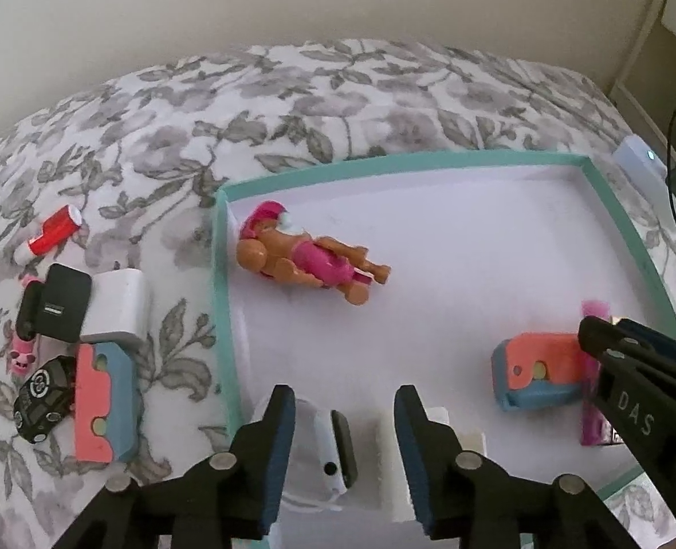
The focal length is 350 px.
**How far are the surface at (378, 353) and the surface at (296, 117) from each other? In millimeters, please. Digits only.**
201

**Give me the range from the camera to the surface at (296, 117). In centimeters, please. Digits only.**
27.0

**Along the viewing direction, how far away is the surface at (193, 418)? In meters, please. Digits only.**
0.168

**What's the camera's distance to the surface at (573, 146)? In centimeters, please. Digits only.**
27.7

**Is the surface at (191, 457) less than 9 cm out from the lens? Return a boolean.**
False

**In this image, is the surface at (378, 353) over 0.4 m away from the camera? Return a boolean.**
False

